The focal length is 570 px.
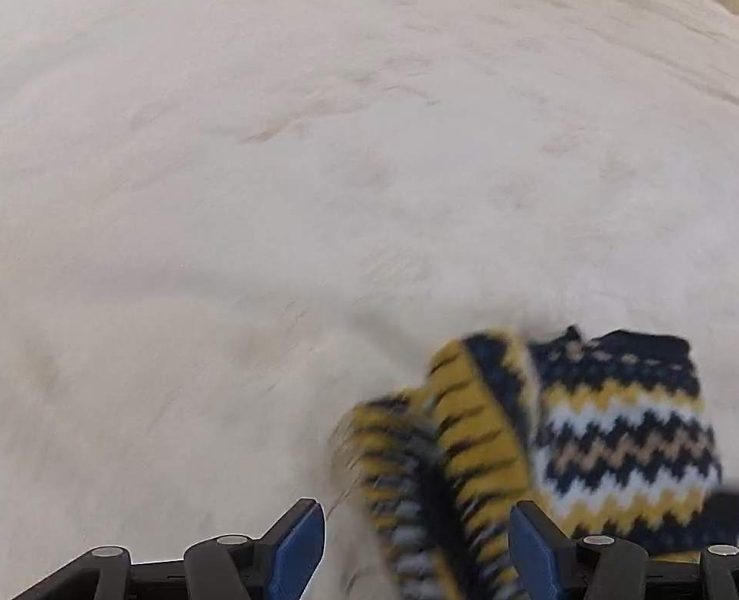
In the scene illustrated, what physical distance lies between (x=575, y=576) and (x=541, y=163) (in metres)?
0.434

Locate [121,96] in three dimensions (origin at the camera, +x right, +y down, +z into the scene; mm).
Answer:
(-198, -167, 402)

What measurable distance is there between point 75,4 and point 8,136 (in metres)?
0.288

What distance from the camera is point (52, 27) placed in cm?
47.1

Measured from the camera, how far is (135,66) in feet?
1.437

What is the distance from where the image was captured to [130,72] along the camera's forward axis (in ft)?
1.414

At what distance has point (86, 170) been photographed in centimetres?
33.6

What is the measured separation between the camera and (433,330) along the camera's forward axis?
30.8cm

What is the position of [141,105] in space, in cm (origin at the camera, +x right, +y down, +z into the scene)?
(-17.7, -15.5, 39.8)

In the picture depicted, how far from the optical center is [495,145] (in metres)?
0.469

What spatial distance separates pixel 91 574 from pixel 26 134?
380 mm

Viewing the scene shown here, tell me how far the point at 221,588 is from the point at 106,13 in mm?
620

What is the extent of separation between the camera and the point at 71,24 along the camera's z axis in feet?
1.582

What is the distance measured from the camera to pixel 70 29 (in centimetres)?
47.5

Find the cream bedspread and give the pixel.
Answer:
(270, 216)

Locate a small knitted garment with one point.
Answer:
[608, 453]
